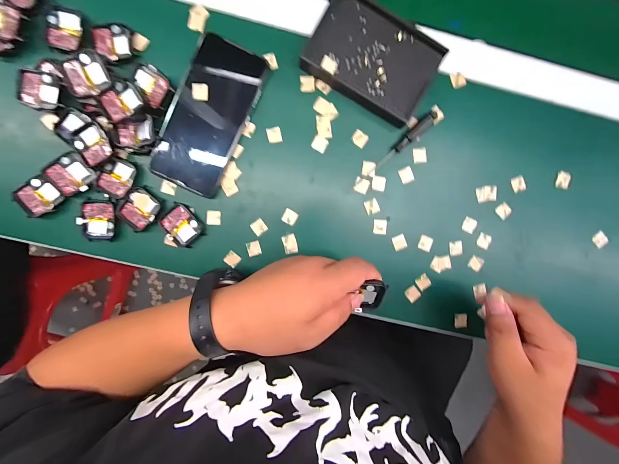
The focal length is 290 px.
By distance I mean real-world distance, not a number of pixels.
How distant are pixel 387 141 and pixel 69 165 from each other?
1.149ft

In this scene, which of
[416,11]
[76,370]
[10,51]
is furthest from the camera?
[416,11]

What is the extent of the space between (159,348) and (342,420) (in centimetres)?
18.6

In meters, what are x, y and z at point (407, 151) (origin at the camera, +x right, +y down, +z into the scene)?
(0.114, -0.093, 0.335)

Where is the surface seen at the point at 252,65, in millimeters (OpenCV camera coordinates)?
(-63, -184, 321)

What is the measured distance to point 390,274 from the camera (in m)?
0.35

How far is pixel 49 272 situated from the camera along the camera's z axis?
26.01 inches

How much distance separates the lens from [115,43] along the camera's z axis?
31.0 centimetres

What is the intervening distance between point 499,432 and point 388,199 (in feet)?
0.96

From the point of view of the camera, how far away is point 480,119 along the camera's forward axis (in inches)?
14.32

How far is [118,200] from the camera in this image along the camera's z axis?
0.32 m

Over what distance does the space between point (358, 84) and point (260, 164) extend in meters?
0.14

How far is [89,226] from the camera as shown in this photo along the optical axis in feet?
1.06

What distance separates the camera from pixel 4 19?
11.55 inches

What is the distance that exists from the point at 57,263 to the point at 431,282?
80.0 centimetres

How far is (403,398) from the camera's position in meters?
0.35

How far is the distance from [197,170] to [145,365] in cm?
20.2

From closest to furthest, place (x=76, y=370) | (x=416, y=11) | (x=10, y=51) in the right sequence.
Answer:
(x=76, y=370) → (x=10, y=51) → (x=416, y=11)

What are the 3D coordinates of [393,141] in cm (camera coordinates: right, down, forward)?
(9.7, -10.5, 33.5)

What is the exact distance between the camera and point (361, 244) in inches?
13.66

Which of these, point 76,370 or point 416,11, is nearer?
point 76,370

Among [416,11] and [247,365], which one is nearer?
[247,365]

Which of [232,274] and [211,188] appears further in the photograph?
[211,188]
